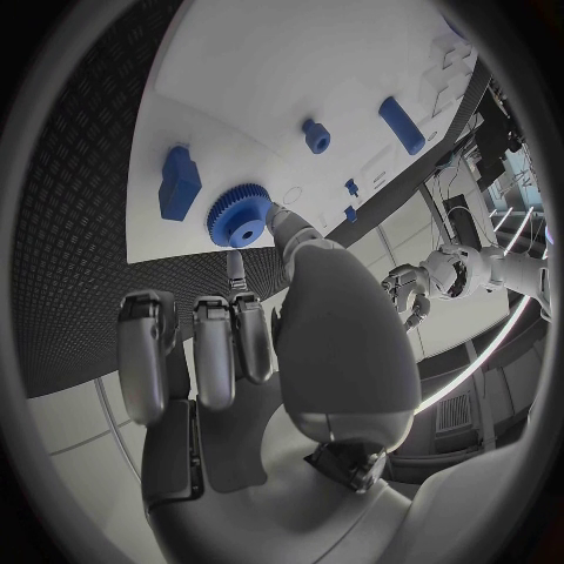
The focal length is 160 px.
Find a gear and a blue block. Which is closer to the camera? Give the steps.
Gear: pixel (241, 216), depth: about 12.0 cm
Blue block: pixel (179, 183), depth: about 5.6 cm
Depths: 5.6 < 12.0
Closer: blue block
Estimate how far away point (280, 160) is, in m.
0.11
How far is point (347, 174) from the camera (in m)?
0.17
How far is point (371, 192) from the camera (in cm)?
27.3
